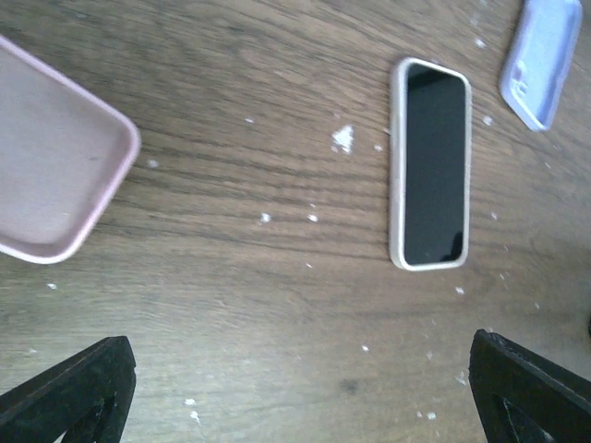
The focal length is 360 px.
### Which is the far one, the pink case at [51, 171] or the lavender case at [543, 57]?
the lavender case

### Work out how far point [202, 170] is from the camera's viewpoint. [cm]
19.6 centimetres

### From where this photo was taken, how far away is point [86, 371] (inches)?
2.9 inches

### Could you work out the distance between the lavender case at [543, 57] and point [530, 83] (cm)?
3.6 centimetres

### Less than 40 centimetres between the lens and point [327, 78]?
yes

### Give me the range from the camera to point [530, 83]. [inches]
13.5 inches

